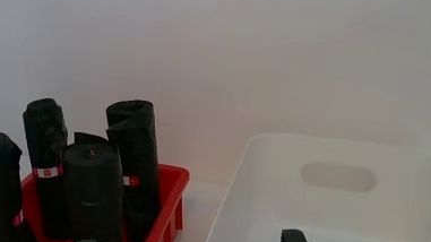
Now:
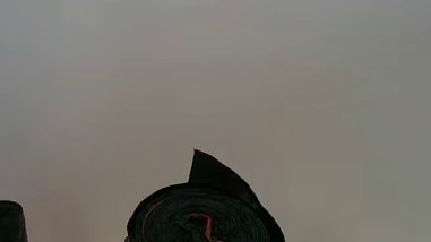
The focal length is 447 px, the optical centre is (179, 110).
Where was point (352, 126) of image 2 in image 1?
[414, 45]
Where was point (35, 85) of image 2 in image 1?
[144, 23]
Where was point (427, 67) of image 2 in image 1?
out of view
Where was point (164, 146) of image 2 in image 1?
[251, 70]
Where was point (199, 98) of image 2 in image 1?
[282, 27]
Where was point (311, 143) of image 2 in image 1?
[378, 62]
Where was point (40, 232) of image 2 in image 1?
hidden
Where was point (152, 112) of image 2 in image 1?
[241, 41]
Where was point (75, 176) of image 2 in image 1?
[174, 101]
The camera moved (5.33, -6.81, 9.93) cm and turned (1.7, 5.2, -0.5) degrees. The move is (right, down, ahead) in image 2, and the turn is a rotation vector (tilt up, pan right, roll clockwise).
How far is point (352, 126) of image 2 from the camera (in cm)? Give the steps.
Same point in image 1: (414, 45)
Lens distortion: small
With the camera's turn undone = (414, 45) rotated by (-1.7, -5.2, 0.5) degrees = (364, 63)
Parallax in y = 63 - 126 = -63 px
Pixels from centre = 63 - 110 = -47 px
Depth = (focal length * move down - pixels from centre * move ahead) / parallax = (447 * (-6.81) - (-47) * 9.93) / (-63) = (-3044.07 - (-466.71)) / (-63) = -2577.36 / (-63) = 40.9 cm
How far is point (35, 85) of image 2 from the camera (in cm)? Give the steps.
Same point in image 1: (144, 23)
Lens distortion: small
With the camera's turn undone = (144, 23) rotated by (-1.7, -5.2, 0.5) degrees = (104, 35)
Parallax in x = 104 - 35 = 69 px
Pixels from centre = 104 - 179 = -75 px
Depth = (focal length * move right - pixels from centre * move ahead) / parallax = (447 * 5.33 - (-75) * 9.93) / 69 = (2382.51 - (-744.75)) / 69 = 3127.26 / 69 = 45.3 cm
